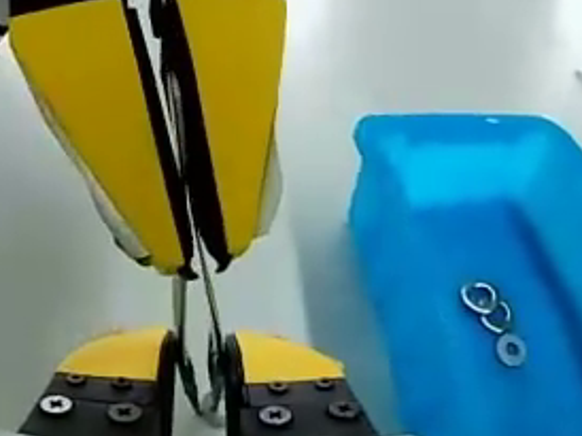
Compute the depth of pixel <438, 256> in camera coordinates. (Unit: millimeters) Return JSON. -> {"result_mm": 204}
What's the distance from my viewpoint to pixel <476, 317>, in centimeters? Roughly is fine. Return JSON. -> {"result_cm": 18}
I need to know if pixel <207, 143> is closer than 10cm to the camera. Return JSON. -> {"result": true}
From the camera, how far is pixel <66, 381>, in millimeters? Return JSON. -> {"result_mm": 78}
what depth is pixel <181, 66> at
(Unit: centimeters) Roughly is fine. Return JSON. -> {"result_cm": 7}
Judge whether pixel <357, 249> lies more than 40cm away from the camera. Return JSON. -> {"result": false}
